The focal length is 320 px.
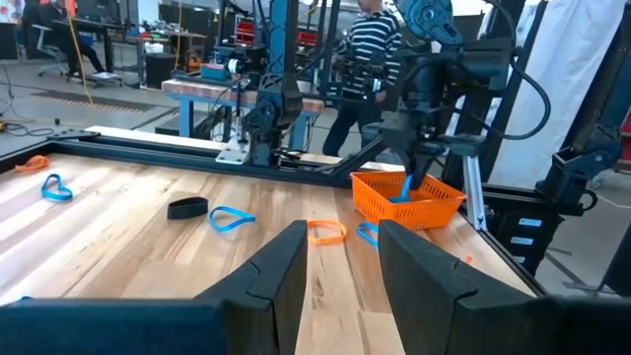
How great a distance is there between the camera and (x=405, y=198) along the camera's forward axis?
0.516 m

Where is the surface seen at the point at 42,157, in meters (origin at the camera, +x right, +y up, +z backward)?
(-0.442, 0.037, -0.508)

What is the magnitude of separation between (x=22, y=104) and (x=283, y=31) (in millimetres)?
4574

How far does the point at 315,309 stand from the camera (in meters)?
0.307

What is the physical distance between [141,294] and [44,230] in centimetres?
16.5

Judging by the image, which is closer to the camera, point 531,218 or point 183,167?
point 183,167

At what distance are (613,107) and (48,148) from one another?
38.68 inches

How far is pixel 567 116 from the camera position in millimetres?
2288

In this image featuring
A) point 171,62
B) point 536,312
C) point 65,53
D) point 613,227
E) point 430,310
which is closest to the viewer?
point 536,312

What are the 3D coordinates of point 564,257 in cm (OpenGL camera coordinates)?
(169.5, -53.4, -216.8)

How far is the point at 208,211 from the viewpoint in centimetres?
44.7

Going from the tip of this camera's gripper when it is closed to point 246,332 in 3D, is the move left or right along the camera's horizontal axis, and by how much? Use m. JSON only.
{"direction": "left", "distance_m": 0.019}

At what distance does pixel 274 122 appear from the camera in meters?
0.543

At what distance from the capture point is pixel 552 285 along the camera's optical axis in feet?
6.105

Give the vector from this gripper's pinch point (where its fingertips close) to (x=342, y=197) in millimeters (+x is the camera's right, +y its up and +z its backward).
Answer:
(33, -11, -444)

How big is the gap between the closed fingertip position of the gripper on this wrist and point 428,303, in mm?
43

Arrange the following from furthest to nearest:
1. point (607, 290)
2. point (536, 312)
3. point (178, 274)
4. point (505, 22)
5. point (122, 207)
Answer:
point (607, 290), point (505, 22), point (122, 207), point (178, 274), point (536, 312)

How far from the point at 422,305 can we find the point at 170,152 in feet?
2.049

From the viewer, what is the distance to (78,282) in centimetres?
29.3

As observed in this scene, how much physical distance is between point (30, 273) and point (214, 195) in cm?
23.5

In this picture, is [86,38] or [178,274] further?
[86,38]

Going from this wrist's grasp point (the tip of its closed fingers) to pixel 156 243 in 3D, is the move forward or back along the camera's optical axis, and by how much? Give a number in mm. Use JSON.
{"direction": "forward", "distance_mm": 255}

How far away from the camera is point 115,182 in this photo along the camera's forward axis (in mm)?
484

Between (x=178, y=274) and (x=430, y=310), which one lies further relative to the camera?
(x=178, y=274)

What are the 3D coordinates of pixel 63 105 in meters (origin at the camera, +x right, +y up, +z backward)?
(-3.062, 0.906, -3.806)

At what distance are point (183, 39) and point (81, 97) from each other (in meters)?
1.671

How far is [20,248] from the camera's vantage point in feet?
1.061
